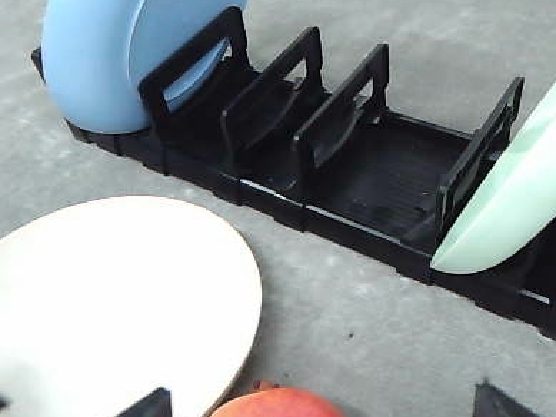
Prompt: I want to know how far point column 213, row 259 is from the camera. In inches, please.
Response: ~16 in.

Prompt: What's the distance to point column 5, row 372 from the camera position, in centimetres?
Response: ~39 cm.

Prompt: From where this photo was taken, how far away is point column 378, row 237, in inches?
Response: ~15 in.

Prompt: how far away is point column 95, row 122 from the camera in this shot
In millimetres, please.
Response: ~440 mm.

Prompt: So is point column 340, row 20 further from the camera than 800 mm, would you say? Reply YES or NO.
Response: NO.

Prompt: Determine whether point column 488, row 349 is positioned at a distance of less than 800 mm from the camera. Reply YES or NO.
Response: YES.

